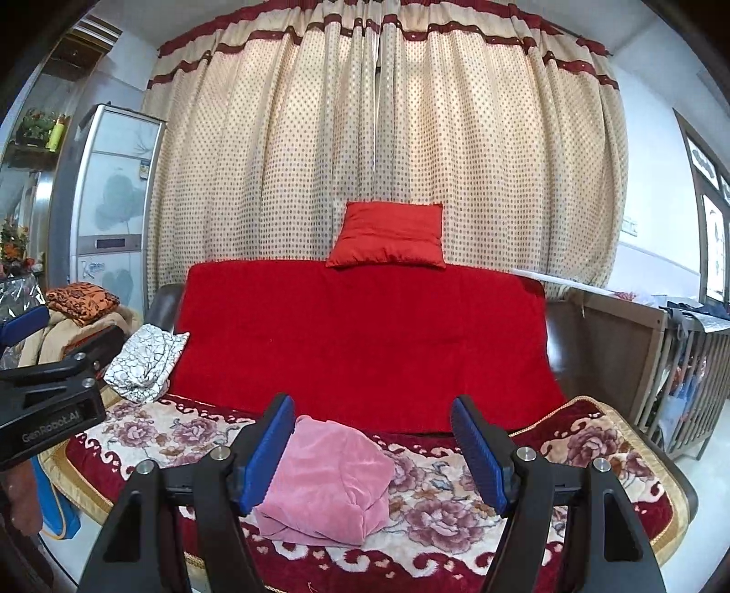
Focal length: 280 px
(1) Which is closer to where the photo was taken from, pixel column 473, row 517 or the floral blanket seen at column 437, row 493?
Solution: Pixel column 473, row 517.
(2) I'm trying to tell which is farther from the camera, the folded pink garment seen at column 326, row 483 or pixel column 341, row 86.
Solution: Pixel column 341, row 86.
(3) distance camera pixel column 188, row 497
(in centimetres)
Solution: 6.2 cm.
(4) At what distance from the camera does pixel column 530, row 406 appear? (in centimetres)
Solution: 73.2 cm.
(5) From this vantage point, how far off is pixel column 534, row 332? (in centimetres)
Solution: 83.1 cm.
(6) need distance the floral blanket seen at column 437, row 493 to pixel column 534, row 332
(in centimetres)
Solution: 62.8 cm.
(7) Give the depth of pixel column 451, row 295 relative to the camera. (in centimetres)
Solution: 87.2 cm.
